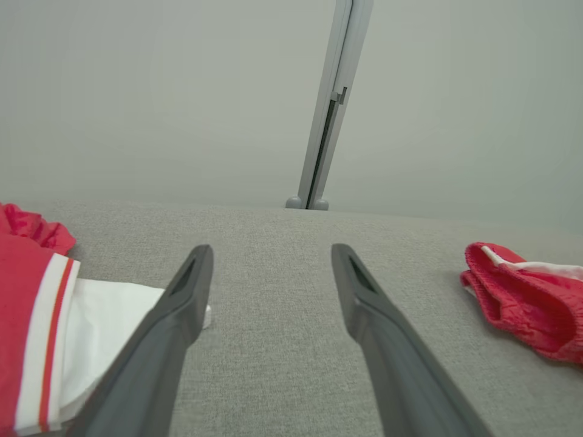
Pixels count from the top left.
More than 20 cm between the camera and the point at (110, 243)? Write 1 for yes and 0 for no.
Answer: 1
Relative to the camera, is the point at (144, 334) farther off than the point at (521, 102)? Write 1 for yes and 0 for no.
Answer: 0
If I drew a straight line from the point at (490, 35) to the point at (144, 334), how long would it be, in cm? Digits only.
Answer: 82.8
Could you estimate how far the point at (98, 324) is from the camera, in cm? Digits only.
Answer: 16.9
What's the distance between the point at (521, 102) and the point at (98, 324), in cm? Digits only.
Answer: 92.3
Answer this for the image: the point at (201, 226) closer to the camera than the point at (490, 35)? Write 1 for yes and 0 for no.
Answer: 1
